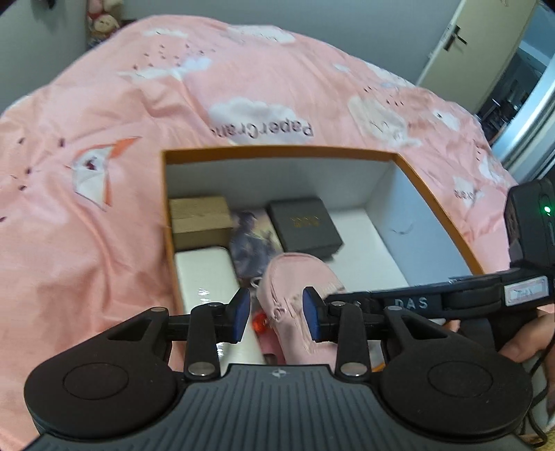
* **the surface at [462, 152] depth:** 66.7 cm
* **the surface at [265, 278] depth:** 22.4 cm
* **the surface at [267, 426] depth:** 4.1 cm
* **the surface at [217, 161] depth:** 23.7 cm
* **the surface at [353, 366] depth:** 6.0 cm
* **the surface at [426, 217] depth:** 29.5 cm
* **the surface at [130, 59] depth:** 47.2 cm
